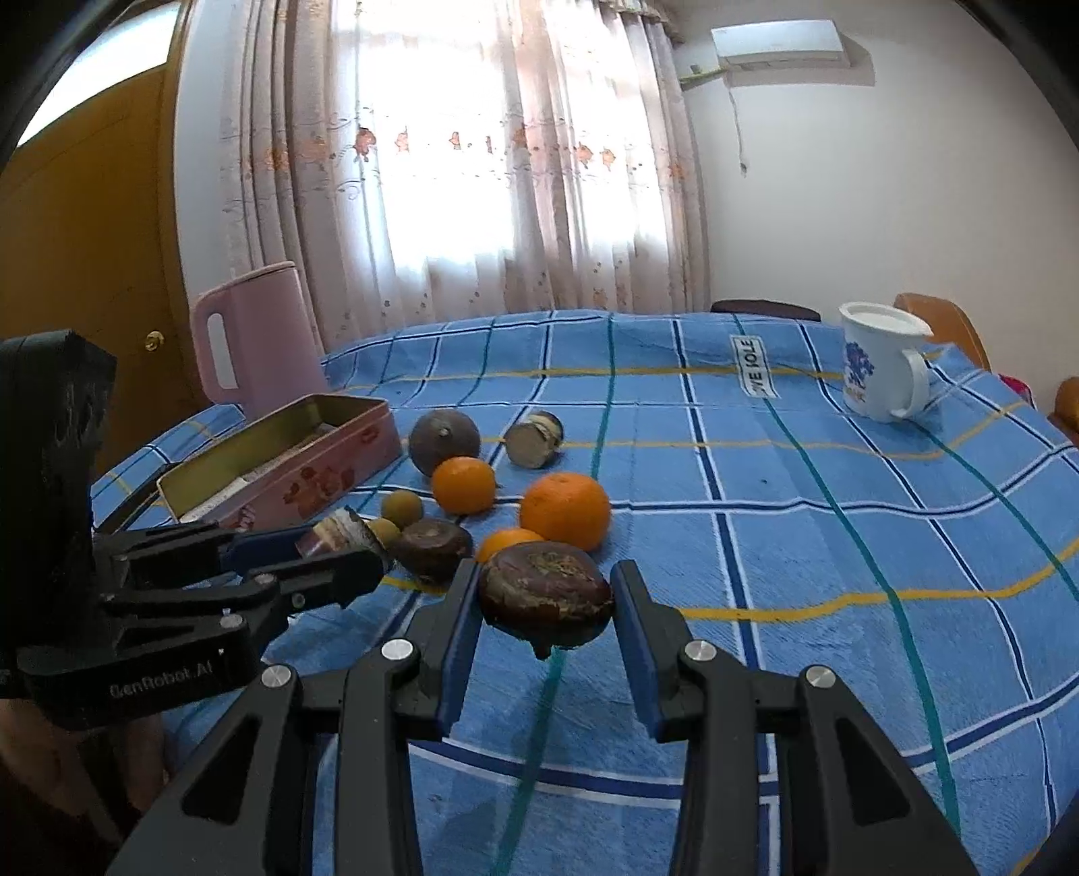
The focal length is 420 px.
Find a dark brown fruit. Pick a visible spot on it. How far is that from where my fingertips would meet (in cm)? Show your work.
Where the fingertips would meet: at (547, 577), depth ~ 12.9 cm
Dark brown fruit: at (545, 594), depth ~ 9.8 cm
Forward = object depth - fingertip depth = 9.8 - 12.9 = -3.1 cm
Right of the fingertips ~ -0.1 cm
Down from the fingertips ~ -0.4 cm
Distance = sqrt(forward**2 + right**2 + down**2) = sqrt((-3.1)**2 + (-0.1)**2 + (-0.4)**2) = 3.1 cm
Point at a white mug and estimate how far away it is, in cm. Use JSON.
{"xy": [885, 375], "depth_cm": 27.1}
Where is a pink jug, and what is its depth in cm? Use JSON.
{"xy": [260, 305], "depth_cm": 42.9}
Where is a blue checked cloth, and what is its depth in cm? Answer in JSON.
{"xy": [784, 497], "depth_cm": 21.8}
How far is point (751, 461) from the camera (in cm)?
25.8
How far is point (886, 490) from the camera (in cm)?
20.5
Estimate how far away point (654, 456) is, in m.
0.283
